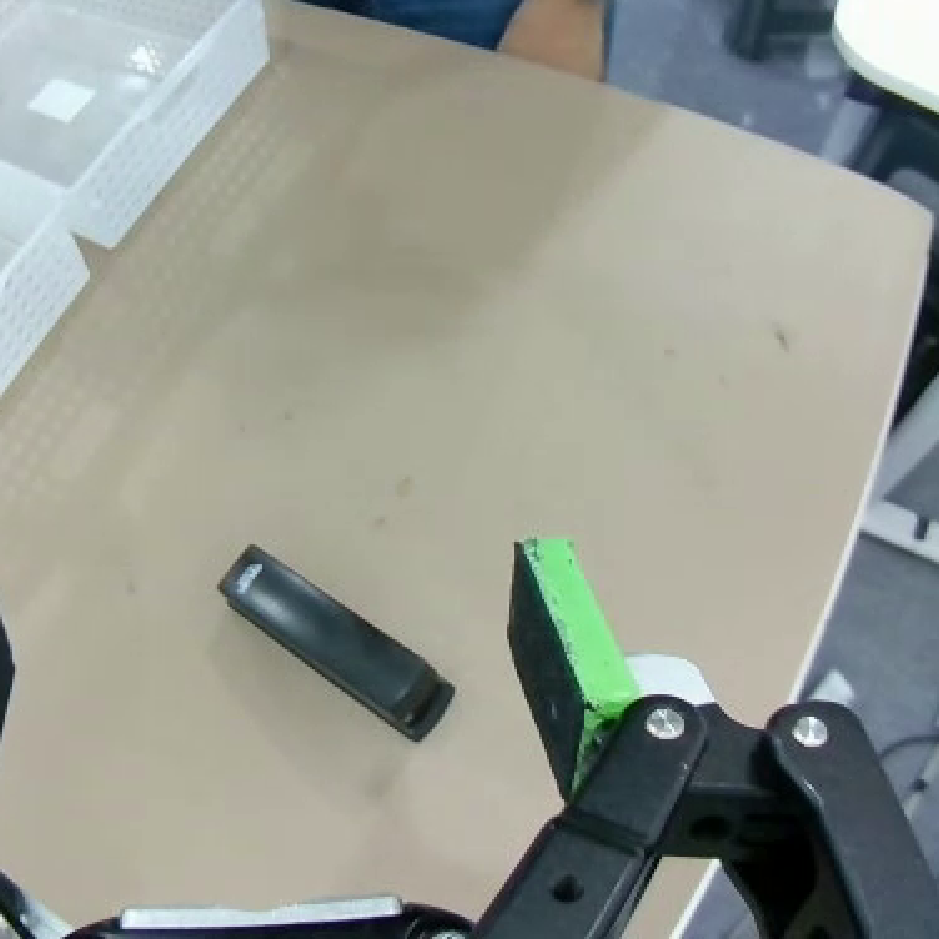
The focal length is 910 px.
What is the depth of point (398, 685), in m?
0.373
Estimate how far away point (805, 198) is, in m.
0.505
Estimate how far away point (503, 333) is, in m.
0.495
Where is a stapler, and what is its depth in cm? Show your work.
Position in the image: (333, 645)
Opposite edges: (233, 567), (441, 717)
Size in pixels = √((441 − 233)² + (717 − 567)²) = 256 px
Actual size ≈ 11.9 cm
Depth = focal length × actual size ÷ size in pixels = 910 × 11.9 ÷ 256 = 42.3 cm
